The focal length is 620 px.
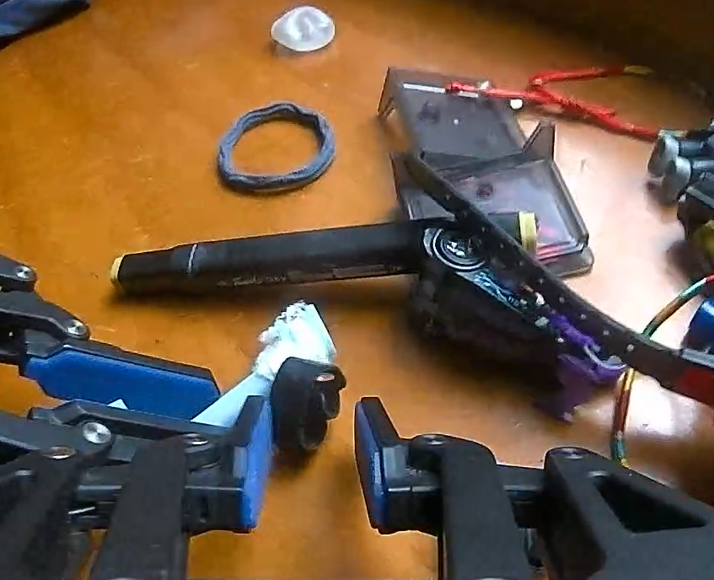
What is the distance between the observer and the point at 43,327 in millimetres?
157

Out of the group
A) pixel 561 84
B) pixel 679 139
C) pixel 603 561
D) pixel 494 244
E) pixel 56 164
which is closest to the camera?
pixel 603 561

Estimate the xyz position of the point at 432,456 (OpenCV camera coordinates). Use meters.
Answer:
(0.013, 0.027, 0.101)

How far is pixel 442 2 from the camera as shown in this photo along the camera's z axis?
0.332 metres

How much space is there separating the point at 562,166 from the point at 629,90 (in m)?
0.066

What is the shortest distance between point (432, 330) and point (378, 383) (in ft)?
0.076

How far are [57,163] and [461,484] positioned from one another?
290 mm

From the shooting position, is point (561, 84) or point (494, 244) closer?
point (494, 244)

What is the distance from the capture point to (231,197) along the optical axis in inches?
10.08

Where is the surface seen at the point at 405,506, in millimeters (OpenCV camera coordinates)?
(8, 35, 98)

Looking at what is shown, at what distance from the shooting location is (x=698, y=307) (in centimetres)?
17.5

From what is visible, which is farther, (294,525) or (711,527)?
(294,525)

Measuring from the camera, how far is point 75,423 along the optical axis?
0.134 meters

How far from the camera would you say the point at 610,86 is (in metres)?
0.264

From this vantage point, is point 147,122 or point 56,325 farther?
point 147,122

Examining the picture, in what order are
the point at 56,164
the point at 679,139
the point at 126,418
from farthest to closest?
1. the point at 56,164
2. the point at 679,139
3. the point at 126,418

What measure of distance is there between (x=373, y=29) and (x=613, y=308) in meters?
0.212

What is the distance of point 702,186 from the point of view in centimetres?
19.3

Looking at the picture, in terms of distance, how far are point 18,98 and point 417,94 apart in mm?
282

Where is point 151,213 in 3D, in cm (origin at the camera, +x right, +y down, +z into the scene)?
(-8.8, -3.2, 25.8)

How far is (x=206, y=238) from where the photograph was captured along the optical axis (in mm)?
244

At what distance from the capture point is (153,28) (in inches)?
15.13

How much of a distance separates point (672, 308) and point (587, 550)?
0.127 meters
